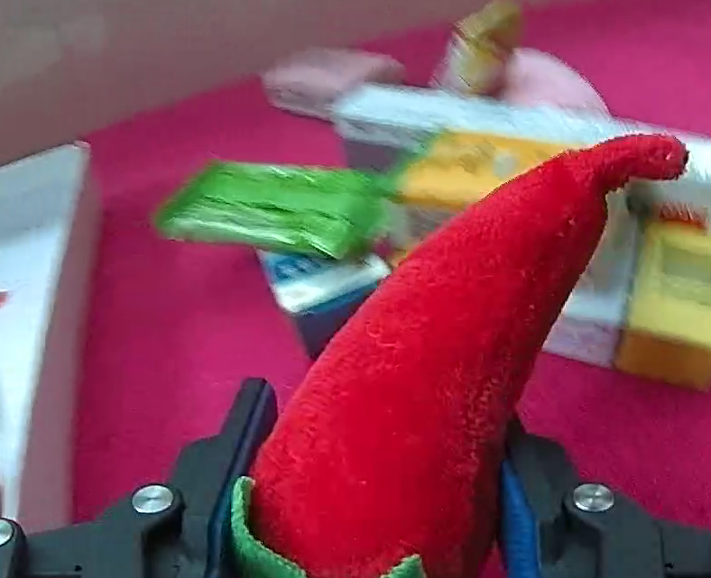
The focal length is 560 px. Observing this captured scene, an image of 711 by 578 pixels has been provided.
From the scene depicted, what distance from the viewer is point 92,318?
0.717ft

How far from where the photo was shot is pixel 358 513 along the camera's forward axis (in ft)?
0.243

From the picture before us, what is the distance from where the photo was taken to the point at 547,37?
375mm

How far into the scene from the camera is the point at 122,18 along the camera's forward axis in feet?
1.082

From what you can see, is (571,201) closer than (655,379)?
Yes

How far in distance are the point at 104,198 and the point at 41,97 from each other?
130 mm

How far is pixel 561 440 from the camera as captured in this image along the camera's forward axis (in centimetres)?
15.0

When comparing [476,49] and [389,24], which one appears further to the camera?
[389,24]

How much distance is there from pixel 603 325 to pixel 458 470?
97mm

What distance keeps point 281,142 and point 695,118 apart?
0.791 feet

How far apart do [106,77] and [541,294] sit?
14.51 inches

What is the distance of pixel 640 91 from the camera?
0.294 meters

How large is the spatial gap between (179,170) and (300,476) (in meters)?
0.256

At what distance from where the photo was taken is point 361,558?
2.76 inches

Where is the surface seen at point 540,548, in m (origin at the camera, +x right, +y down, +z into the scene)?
(0.026, 0.037, 0.069)

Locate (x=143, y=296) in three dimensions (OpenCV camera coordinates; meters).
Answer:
(-0.090, 0.004, 0.224)

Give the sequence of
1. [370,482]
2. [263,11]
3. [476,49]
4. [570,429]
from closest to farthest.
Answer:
[370,482]
[570,429]
[476,49]
[263,11]

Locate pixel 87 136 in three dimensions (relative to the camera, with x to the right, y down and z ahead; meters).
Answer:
(-0.199, -0.109, 0.366)

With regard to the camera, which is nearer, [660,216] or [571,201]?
[571,201]

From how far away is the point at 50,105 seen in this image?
1.133 feet

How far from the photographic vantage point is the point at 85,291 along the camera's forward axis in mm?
222

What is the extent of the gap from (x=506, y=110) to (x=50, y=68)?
31.6cm

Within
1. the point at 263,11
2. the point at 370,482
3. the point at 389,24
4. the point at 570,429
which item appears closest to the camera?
the point at 370,482
